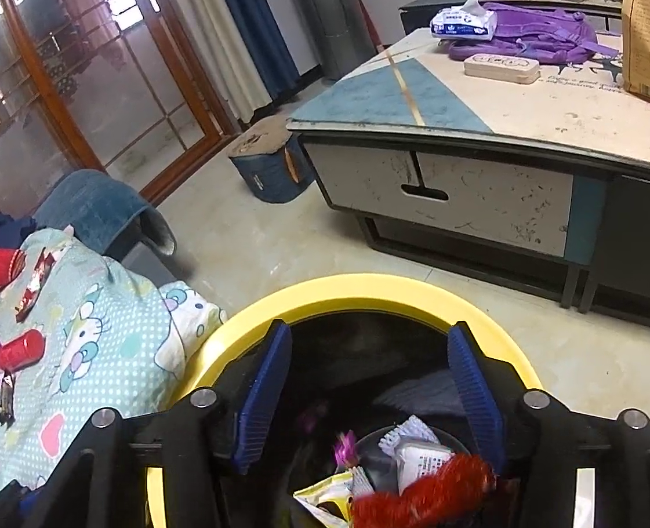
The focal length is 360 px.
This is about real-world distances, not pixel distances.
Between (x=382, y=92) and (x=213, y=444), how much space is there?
2.471ft

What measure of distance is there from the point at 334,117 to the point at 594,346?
2.373ft

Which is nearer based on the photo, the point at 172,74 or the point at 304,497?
the point at 304,497

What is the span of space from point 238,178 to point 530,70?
141.0 cm

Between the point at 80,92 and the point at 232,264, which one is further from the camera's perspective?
the point at 80,92

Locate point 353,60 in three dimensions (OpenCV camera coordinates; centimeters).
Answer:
(14.9, -127.6, 197.9)

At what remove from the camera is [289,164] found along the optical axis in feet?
4.08

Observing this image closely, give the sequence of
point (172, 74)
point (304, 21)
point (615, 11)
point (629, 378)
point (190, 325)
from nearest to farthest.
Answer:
point (190, 325)
point (629, 378)
point (615, 11)
point (172, 74)
point (304, 21)

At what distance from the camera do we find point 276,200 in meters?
1.34

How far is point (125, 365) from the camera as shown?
0.712 ft

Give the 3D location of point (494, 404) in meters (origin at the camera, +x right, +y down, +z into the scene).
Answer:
(0.042, 0.036, 0.078)

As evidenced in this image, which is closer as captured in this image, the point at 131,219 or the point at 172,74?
the point at 131,219

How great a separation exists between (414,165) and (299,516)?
0.58 meters

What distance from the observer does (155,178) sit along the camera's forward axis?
192.3 cm

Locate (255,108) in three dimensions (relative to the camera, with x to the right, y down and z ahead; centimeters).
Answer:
(-43.1, -90.7, 193.6)

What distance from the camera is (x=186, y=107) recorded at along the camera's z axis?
6.412ft

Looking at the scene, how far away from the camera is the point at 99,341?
23.8 cm

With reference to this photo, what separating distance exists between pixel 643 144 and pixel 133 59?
88.63 inches

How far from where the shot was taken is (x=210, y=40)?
1.64 meters

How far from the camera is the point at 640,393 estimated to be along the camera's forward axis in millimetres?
452

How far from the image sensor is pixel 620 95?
40.5 cm

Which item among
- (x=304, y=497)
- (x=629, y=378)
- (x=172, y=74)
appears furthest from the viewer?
(x=172, y=74)

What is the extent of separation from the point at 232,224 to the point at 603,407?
135.2 cm
